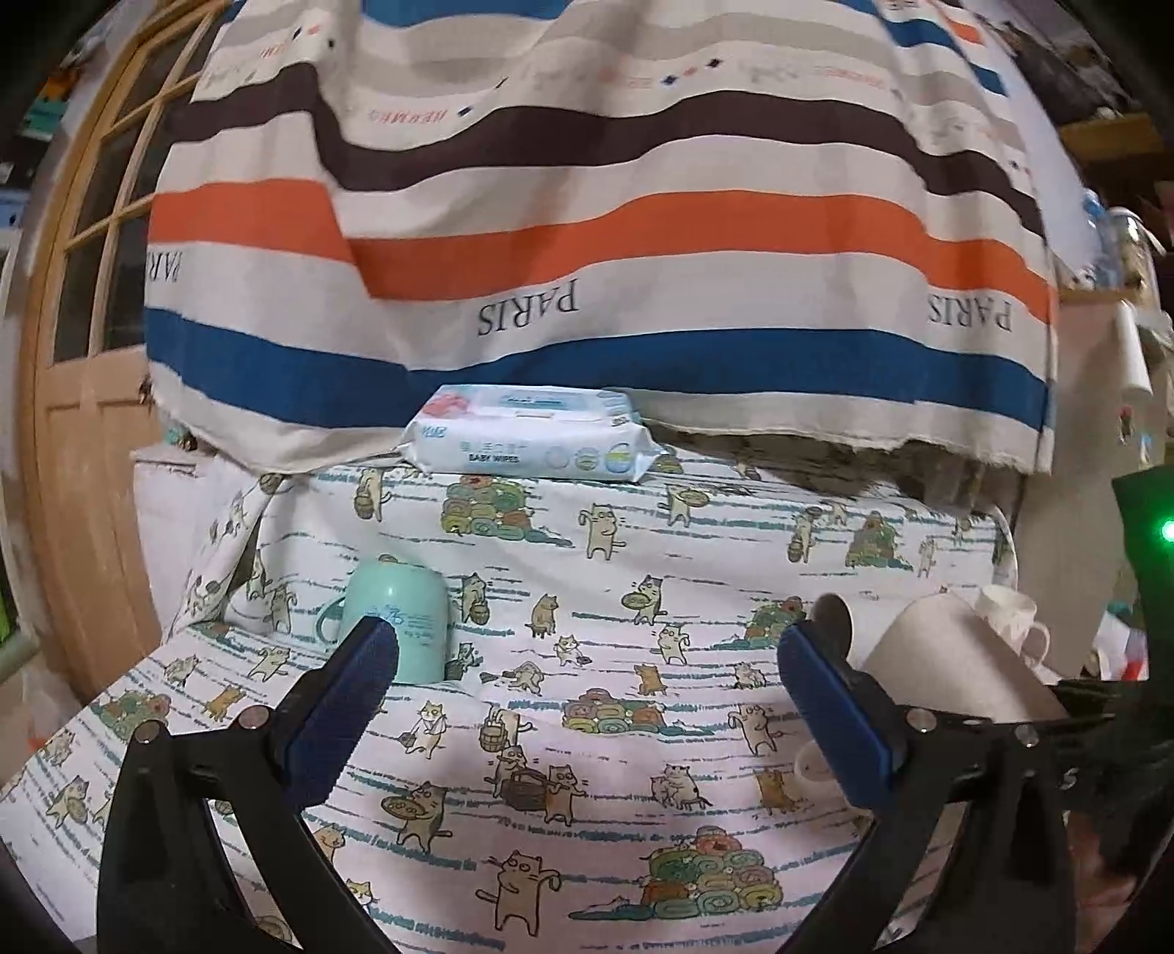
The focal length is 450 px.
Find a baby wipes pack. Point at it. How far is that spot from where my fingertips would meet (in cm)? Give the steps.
Where the fingertips would meet: at (584, 608), depth ≈ 13.1 cm
Baby wipes pack: at (470, 428), depth ≈ 35.4 cm
Ahead = object depth - fingertip depth = 35.4 - 13.1 = 22.3 cm
Right of the fingertips ≈ -9.2 cm
Down from the fingertips ≈ -8.4 cm
Straight-line distance = sqrt(ahead^2 + right^2 + down^2) = sqrt(22.3^2 + (-9.2)^2 + (-8.4)^2) = 25.5 cm
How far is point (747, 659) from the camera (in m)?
0.40
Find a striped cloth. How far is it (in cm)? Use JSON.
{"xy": [760, 216], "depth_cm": 35.5}
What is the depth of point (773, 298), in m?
0.38
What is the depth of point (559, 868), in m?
0.17
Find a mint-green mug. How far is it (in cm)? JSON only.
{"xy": [405, 594], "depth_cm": 31.6}
